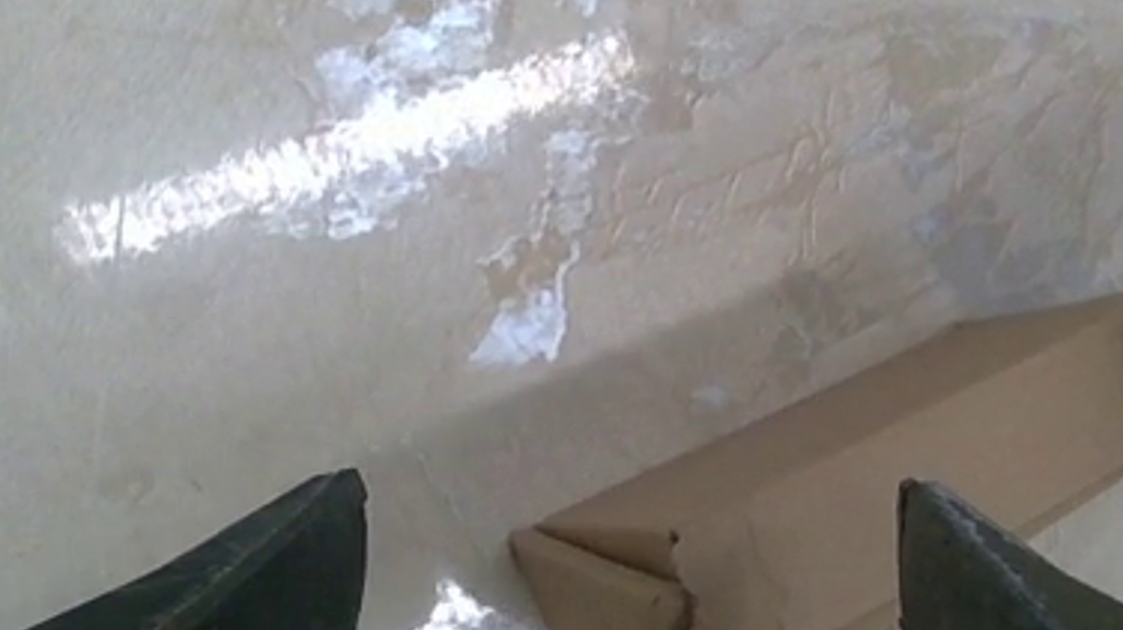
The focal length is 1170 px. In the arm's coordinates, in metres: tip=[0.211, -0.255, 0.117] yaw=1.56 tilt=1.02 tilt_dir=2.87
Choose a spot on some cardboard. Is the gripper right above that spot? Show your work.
Cardboard: at (721, 577)
Where the gripper would land: (445, 483)
Error right in the image ≈ 0.025 m
Error up in the image ≈ -0.012 m
Image right, in the arm's axes = (cos(yaw), sin(yaw)) = (cos(1.56), sin(1.56)) = (0.011, 1.000)
Image up, in the arm's axes = (-sin(yaw), cos(yaw)) = (-1.000, 0.011)
Move = error right × image right + error up × image up = 0.025 × (0.011, 1.000) + (-0.012) × (-1.000, 0.011) = (0.012, 0.025) m
Goal = tip + move = (0.211, -0.255) + (0.012, 0.025) = (0.223, -0.230) m
Distance to move = √(0.012² + 0.025²) = 0.028 m
Lined up (within 0.02 m)? 0.028 ≥ 0.02, so no
